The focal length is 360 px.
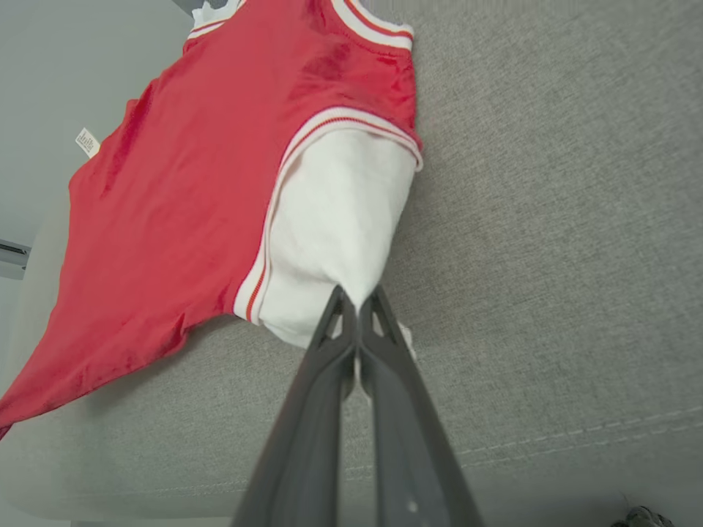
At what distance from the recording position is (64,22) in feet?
2.122

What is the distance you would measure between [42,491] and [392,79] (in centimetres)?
50.5

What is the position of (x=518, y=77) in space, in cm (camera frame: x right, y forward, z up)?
(7.5, 16.3, 8.4)

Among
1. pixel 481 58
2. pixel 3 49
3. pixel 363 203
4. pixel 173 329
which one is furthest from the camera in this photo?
pixel 3 49

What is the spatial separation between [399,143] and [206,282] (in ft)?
0.519

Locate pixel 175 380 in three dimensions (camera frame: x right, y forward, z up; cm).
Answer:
(-12.4, 24.9, -8.2)

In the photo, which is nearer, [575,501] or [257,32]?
[575,501]

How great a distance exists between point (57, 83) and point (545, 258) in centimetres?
101.8

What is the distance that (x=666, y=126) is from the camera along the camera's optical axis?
0.130 metres

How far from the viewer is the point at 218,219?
244 millimetres

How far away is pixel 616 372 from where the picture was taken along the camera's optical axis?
0.419 feet

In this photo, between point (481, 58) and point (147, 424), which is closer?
point (481, 58)

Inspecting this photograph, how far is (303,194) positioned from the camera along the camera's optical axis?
13.2 centimetres

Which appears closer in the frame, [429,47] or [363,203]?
[363,203]

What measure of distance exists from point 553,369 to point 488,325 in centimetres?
2.8

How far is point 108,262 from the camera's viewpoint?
1.070ft

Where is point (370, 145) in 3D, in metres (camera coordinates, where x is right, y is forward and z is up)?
(0.007, 0.136, 0.044)

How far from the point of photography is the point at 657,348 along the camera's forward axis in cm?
12.3

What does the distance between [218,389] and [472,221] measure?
0.181 m

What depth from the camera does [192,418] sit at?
9.35 inches

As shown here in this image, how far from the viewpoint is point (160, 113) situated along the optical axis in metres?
0.348

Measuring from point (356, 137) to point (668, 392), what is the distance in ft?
0.455

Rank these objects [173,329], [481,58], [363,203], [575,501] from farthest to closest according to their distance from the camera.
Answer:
[173,329] > [481,58] > [575,501] > [363,203]
